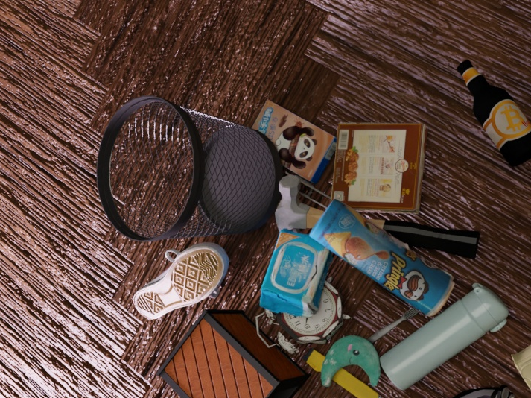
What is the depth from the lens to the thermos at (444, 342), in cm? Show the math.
Edge pixels: (391, 381), (498, 297)
Physical size parallel to the image plane ~ 21.2 cm
Size in the image = sqrt((498 - 391)**2 + (381 - 297)**2) = 136 px
Focal length ~ 680 px
Depth = focal length * physical size / size in the image = 680 * 21.2 / 136 = 106.0 cm
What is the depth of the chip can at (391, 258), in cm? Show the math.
Edge pixels: (321, 215), (446, 301)
Physical size parallel to the image plane ~ 23.5 cm
Size in the image = sqrt((446 - 321)**2 + (301 - 215)**2) = 152 px
Depth = focal length * physical size / size in the image = 680 * 23.5 / 152 = 105.1 cm
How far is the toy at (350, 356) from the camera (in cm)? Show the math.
Edge pixels: (320, 369), (380, 369)
Physical size parallel to the image plane ~ 9.8 cm
Size in the image = 380 - 320 = 60 px
Depth = focal length * physical size / size in the image = 680 * 9.8 / 60 = 111.1 cm
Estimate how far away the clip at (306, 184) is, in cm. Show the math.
Edge pixels: (283, 172), (330, 199)
Physical size parallel to the image plane ~ 9.2 cm
Size in the image = sqrt((330 - 283)**2 + (199 - 172)**2) = 54 px
Depth = focal length * physical size / size in the image = 680 * 9.2 / 54 = 115.9 cm
